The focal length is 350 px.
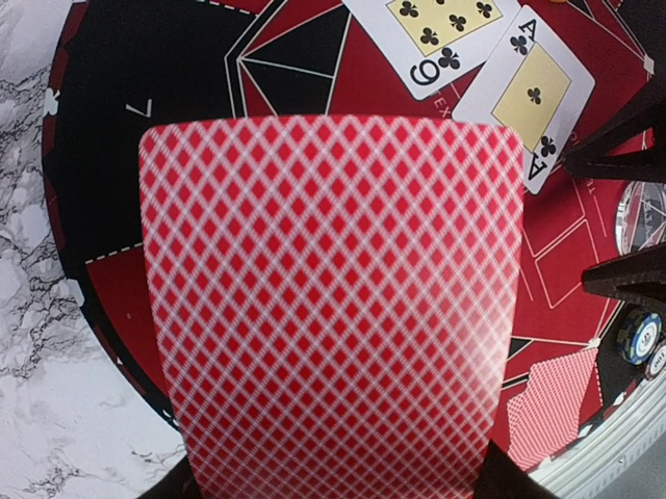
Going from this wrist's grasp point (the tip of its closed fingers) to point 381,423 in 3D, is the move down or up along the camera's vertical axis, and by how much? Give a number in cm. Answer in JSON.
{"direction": "up", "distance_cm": 2.2}

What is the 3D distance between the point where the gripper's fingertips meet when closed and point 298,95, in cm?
13.1

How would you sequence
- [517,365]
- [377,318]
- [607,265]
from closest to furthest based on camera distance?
[377,318], [607,265], [517,365]

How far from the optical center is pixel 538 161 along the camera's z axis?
0.158m

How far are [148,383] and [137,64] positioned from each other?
0.157m

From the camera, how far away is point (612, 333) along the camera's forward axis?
0.194m

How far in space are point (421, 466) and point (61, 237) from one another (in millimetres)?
178

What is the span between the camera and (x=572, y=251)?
173 mm

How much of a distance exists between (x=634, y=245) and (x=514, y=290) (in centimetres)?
19.9

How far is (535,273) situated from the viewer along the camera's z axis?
0.566 ft

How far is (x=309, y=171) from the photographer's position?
1.96 inches

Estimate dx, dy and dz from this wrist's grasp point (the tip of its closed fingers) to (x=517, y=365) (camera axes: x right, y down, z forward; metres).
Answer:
(0.106, 0.012, 0.092)

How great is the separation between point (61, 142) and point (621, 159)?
28.9 centimetres

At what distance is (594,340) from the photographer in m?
0.192

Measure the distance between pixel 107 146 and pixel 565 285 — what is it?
0.828 feet

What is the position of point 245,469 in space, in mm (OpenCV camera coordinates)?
(-19, 43, 60)

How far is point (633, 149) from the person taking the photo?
16.5cm

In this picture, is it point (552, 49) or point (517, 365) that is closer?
point (552, 49)

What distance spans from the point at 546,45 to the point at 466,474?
201mm

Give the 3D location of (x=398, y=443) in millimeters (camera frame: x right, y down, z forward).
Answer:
(11, 36, 61)

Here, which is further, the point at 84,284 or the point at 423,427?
the point at 84,284

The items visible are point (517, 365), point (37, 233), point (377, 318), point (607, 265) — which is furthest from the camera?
point (517, 365)

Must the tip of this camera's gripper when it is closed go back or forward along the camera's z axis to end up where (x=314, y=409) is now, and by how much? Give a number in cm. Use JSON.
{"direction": "back", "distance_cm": 3.5}

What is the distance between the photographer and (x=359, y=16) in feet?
0.434

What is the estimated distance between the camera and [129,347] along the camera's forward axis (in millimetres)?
153

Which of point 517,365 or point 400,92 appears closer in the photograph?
point 400,92

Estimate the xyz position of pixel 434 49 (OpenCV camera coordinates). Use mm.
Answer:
(44, -96, 140)
